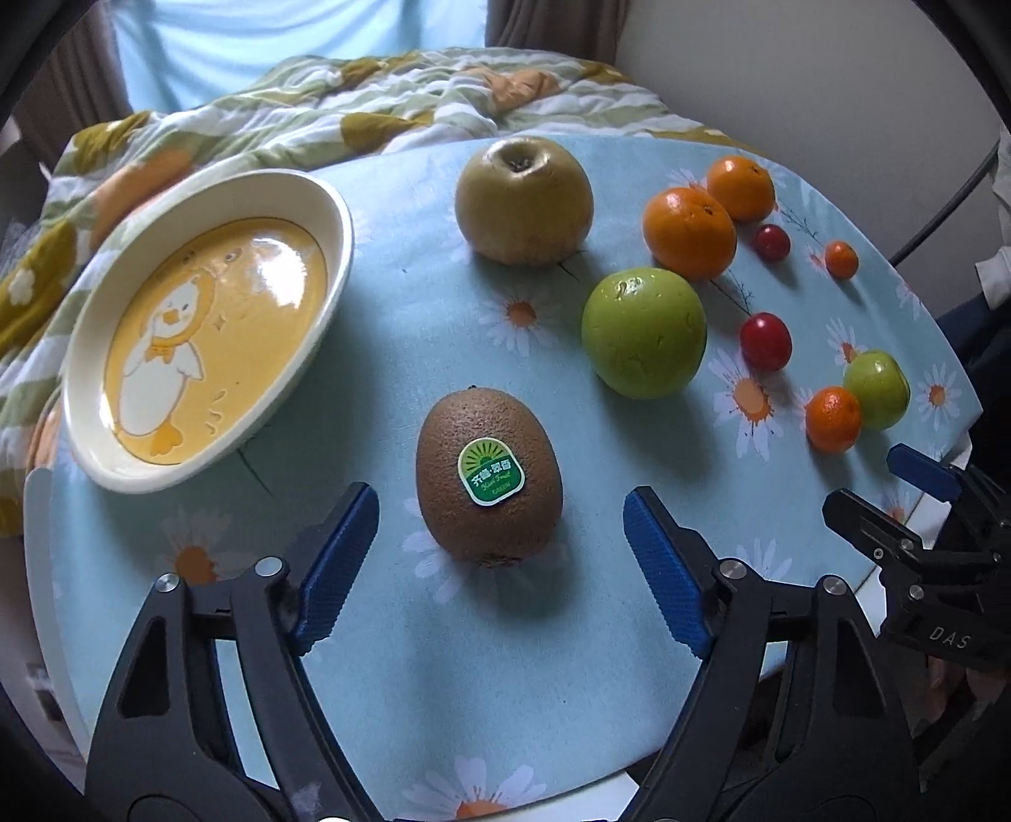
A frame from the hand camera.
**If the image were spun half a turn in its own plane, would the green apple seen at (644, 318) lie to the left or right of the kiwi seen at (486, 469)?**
left

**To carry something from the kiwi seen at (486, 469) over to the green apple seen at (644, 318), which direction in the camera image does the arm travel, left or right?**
right

